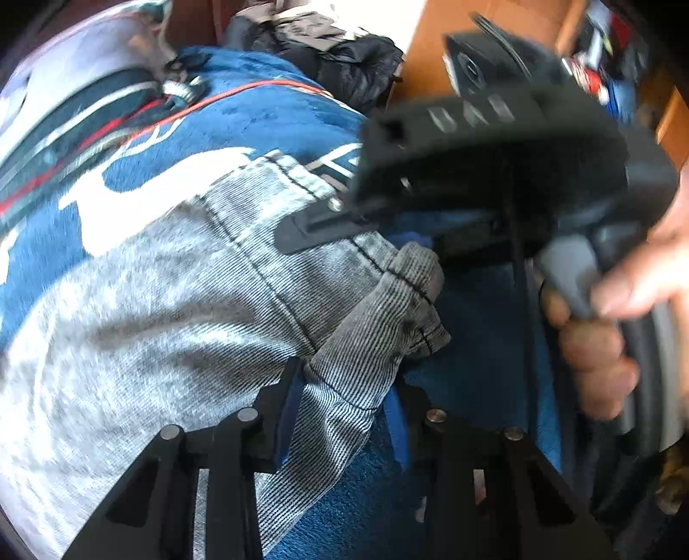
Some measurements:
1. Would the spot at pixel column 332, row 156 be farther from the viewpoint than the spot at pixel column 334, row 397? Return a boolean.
true
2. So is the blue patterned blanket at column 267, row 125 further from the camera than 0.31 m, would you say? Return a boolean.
false
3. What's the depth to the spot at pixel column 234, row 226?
0.124 m
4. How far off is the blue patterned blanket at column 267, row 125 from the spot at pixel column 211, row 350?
0.195 m
